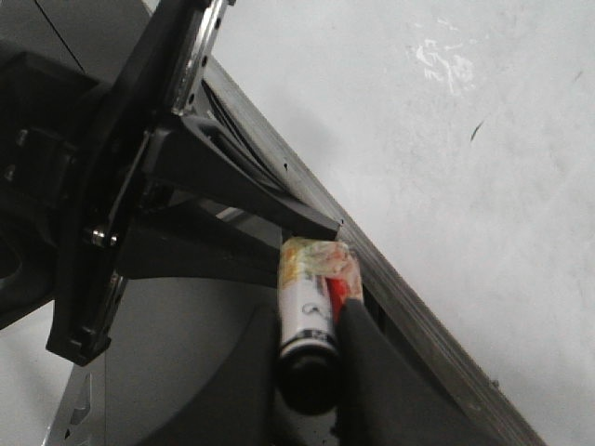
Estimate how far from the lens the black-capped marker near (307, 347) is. 3in
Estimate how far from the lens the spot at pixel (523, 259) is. 8in
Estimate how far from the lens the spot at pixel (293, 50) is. 12in
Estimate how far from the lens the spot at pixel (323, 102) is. 11in
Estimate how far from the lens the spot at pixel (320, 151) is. 11in
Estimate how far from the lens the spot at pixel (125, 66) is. 6in
